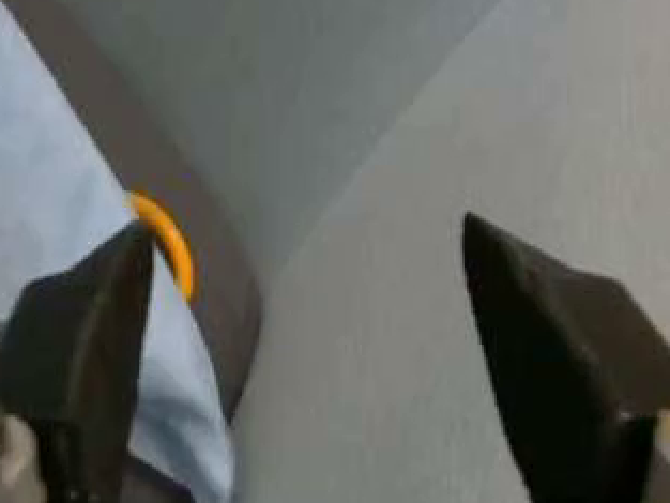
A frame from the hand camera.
measured distance the spot at 302,227 to the light blue armrest located at 495,20 (m)	0.16
the light blue armrest located at 495,20-the spot at 195,127 closer to camera	light blue armrest located at 495,20
the spot at 332,150 observed depth (m)	0.49
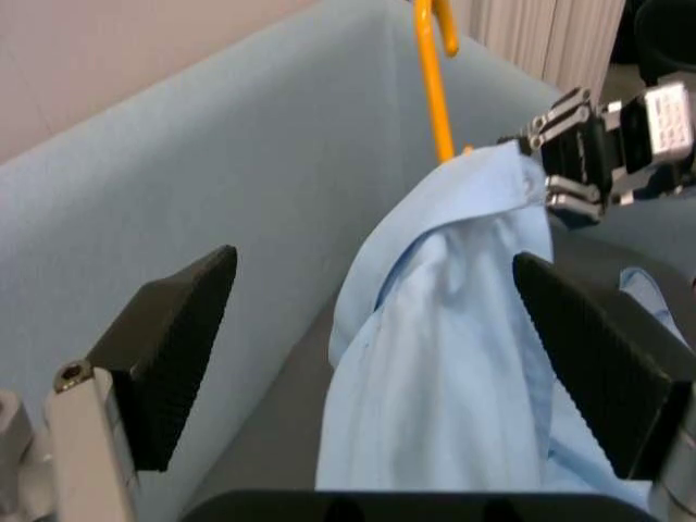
measured distance the spot at 281,407 to the spot at 631,280 (m)	0.57
the spot at 311,110-the spot at 32,39 closer to camera	spot at 32,39
the spot at 101,301 observed depth (m)	0.39
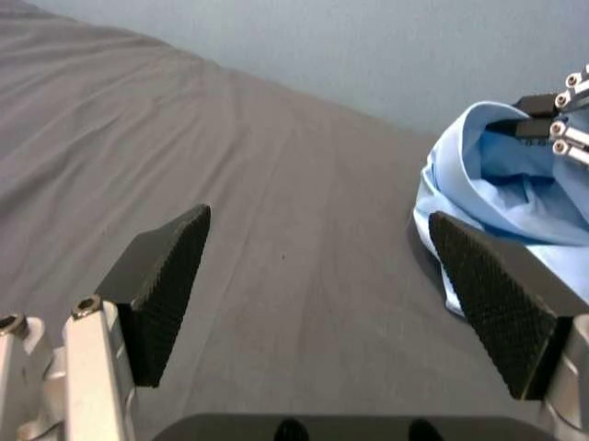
measured distance the bare seat located at 275,184 to the shirt located at 515,193 (m)	0.27
the spot at 32,404-the spot at 447,405 closer to camera	spot at 32,404
the bare seat located at 275,184 observed depth (m)	0.37
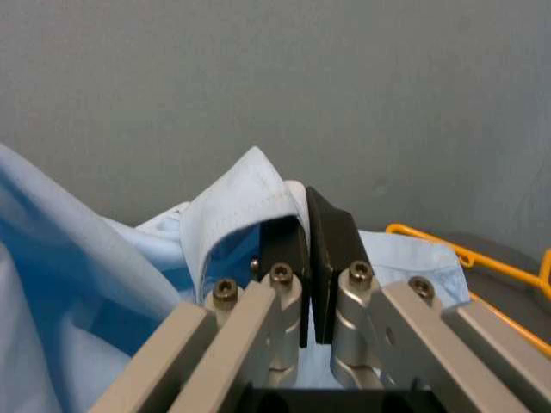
measured distance the spot at 38,159 to the shirt located at 242,202 (m)	0.39
the spot at 502,40-the shirt located at 242,202 closer to camera	shirt located at 242,202
the spot at 180,30 observed depth (m)	0.34
